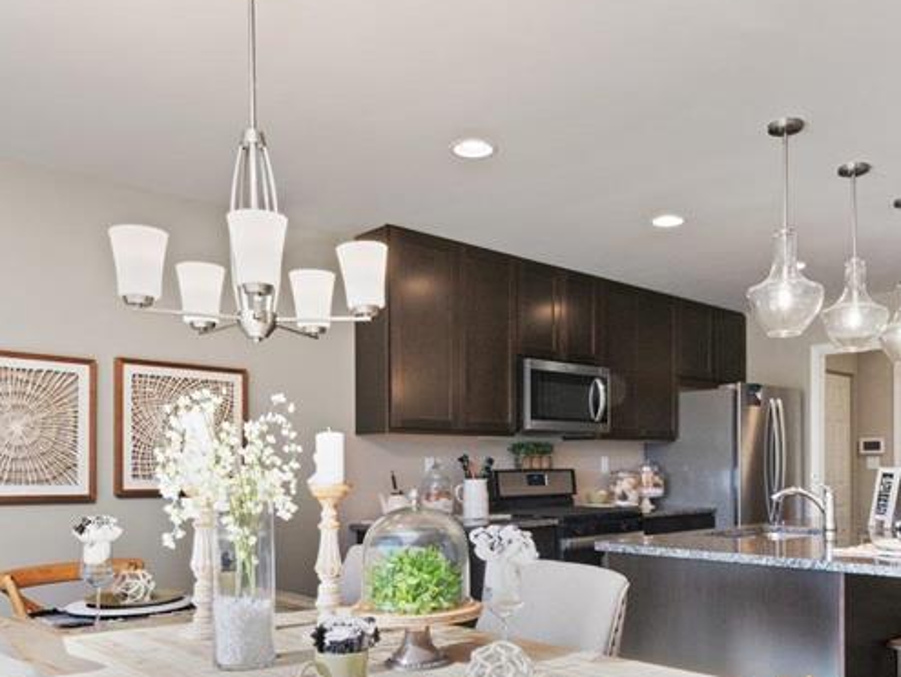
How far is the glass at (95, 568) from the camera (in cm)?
225.3
